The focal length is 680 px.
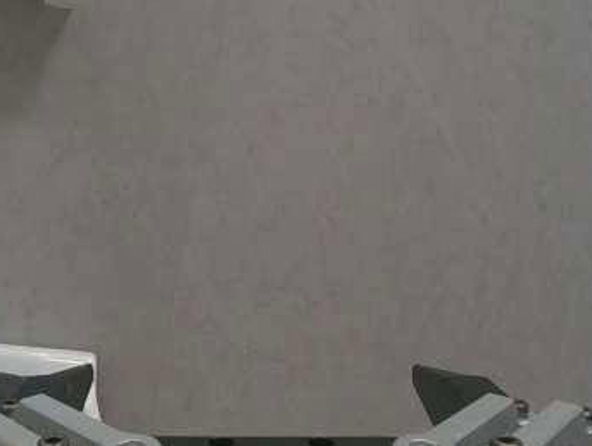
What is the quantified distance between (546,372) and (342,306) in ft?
1.158

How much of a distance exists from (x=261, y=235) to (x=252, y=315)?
0.321 feet

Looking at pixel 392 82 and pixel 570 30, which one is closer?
pixel 392 82

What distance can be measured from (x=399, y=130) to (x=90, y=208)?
0.392 meters

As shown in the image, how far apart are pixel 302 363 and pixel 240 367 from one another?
8.2cm

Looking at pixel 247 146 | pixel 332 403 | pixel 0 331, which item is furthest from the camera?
pixel 332 403

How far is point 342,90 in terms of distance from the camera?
819 millimetres

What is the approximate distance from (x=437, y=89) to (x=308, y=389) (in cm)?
41.4

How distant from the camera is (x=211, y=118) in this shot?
76.0cm

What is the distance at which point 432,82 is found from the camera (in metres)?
0.867

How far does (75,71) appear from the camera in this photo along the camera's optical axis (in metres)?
0.693

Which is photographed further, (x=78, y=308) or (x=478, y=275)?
(x=478, y=275)

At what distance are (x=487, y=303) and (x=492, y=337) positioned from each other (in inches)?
2.04

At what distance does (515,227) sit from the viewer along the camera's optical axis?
951 mm

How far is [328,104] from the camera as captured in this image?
0.815 metres

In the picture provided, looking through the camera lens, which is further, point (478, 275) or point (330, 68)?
point (478, 275)

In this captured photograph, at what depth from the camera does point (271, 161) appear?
2.614 ft

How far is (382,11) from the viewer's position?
0.826 metres

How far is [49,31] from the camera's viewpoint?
0.676 meters

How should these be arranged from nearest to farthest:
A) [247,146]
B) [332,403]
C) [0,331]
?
[0,331] → [247,146] → [332,403]

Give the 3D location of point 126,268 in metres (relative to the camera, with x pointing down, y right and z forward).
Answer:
(0.052, -0.193, 0.747)

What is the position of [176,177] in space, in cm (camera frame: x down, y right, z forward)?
(-5.2, -13.6, 75.4)

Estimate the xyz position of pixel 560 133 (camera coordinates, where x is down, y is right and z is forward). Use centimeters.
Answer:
(-12.2, 35.8, 96.0)
